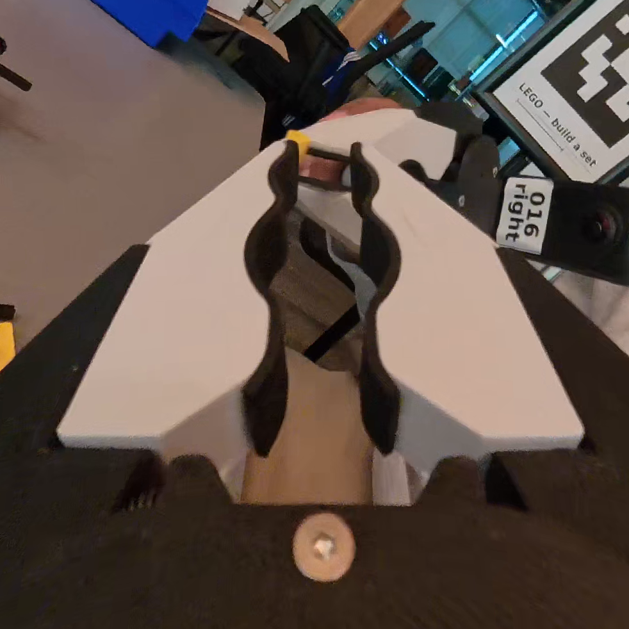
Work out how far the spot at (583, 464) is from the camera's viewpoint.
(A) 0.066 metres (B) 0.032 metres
(A) 0.066 metres
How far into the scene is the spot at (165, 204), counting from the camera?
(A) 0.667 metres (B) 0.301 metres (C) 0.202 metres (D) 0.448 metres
(B) 0.301 metres
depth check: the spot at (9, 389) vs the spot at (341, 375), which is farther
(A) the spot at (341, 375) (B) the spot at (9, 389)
(A) the spot at (341, 375)
